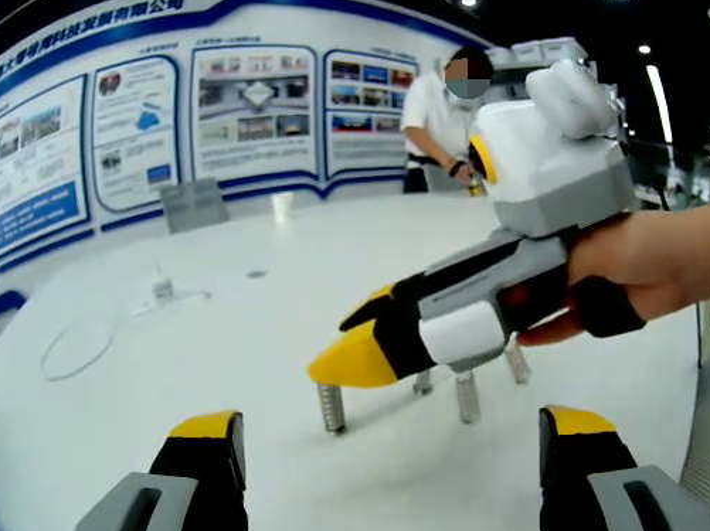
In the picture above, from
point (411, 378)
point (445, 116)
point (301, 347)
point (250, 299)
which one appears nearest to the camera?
point (411, 378)

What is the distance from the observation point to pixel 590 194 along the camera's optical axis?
0.092 metres

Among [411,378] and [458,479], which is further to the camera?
[411,378]

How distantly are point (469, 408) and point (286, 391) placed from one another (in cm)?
15.5

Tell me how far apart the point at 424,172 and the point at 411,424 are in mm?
1467

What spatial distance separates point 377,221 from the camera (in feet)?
2.736

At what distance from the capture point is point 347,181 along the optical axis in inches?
97.24

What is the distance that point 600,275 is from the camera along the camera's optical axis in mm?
110

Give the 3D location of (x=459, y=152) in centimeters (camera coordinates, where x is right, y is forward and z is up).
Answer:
(55.5, 147.4, 61.9)

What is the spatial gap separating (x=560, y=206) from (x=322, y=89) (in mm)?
2431

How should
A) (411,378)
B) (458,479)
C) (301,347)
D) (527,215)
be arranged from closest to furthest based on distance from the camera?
(527,215)
(458,479)
(411,378)
(301,347)

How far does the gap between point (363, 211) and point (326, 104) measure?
1.605 m

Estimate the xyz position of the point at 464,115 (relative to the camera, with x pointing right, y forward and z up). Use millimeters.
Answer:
(570, 1404, 821)

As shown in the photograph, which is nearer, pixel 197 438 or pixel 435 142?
pixel 197 438

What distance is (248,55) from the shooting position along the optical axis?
1700mm

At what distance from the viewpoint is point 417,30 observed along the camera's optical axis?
2.245 meters

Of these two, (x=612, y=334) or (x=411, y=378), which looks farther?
(x=411, y=378)

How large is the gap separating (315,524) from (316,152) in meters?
2.384

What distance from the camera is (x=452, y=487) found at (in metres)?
0.145

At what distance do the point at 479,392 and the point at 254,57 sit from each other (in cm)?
237.8

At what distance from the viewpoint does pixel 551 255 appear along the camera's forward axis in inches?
3.90

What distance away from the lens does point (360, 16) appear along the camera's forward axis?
1960 mm

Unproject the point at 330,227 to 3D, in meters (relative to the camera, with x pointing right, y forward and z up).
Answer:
(-0.065, 0.800, 0.102)
